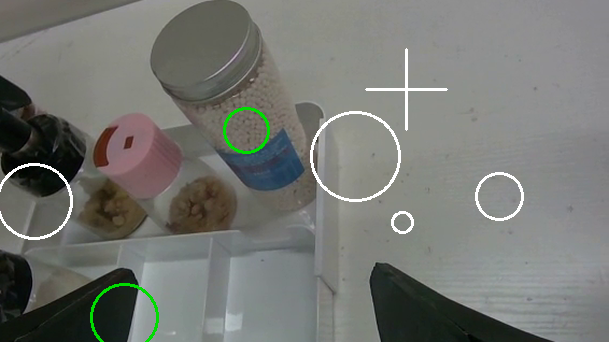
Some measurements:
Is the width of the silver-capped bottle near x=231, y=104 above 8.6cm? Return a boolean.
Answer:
False
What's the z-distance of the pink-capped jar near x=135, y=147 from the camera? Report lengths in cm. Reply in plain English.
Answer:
Around 26.1cm.
